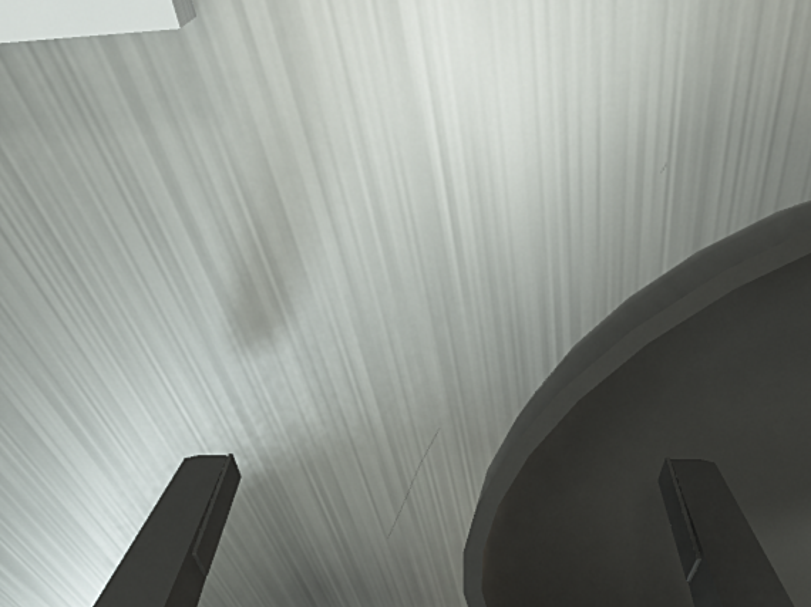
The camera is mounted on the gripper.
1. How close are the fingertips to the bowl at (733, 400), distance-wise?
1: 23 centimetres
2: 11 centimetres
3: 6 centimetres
3
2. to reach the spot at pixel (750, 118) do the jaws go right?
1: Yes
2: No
1
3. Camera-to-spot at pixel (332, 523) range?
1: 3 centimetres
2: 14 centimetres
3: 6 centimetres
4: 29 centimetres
2
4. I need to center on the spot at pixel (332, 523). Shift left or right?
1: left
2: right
1
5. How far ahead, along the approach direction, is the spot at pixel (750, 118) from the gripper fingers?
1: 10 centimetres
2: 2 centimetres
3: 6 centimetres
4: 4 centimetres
2
